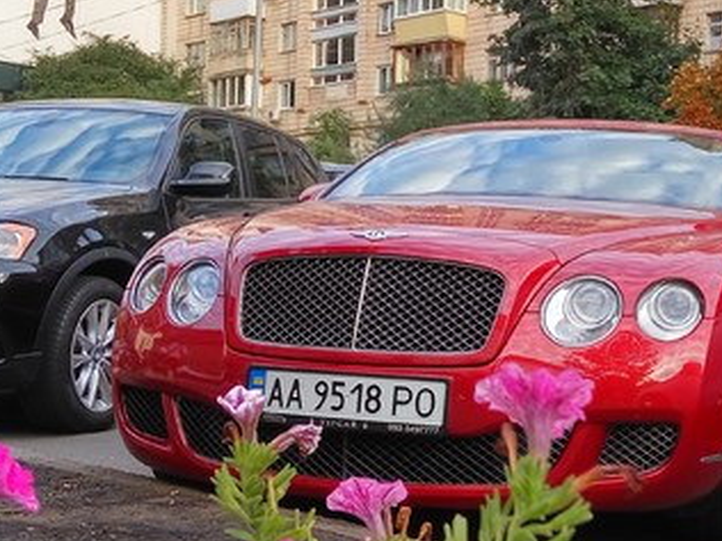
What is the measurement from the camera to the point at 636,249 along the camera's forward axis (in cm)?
418

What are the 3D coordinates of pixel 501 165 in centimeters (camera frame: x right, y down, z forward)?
(53, -40, 569)

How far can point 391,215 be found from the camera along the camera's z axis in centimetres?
475

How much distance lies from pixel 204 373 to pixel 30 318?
7.83ft

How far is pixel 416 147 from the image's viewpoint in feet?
20.5

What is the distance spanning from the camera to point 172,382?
4.53 m

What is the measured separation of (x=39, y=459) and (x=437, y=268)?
1.70m

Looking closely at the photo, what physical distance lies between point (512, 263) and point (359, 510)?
2.50 meters

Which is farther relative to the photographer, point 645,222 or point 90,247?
point 90,247

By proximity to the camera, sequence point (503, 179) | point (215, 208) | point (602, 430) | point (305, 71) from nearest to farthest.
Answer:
point (602, 430), point (503, 179), point (215, 208), point (305, 71)

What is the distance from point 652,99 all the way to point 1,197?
30319 mm

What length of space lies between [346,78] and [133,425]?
5473 cm

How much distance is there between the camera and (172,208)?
7654mm

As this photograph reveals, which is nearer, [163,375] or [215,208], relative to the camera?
[163,375]

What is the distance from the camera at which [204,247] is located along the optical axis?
4725mm

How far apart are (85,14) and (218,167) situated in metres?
68.5

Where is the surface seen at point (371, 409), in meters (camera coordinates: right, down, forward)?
(0.03, 0.38, 4.13)

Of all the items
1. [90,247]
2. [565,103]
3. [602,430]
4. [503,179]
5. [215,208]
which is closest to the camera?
[602,430]

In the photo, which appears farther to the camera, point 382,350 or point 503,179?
point 503,179

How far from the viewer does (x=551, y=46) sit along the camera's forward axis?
1399 inches

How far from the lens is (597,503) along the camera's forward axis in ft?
12.8

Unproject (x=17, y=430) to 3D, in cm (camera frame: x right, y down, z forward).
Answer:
(-157, 73, 705)

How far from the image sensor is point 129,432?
476cm
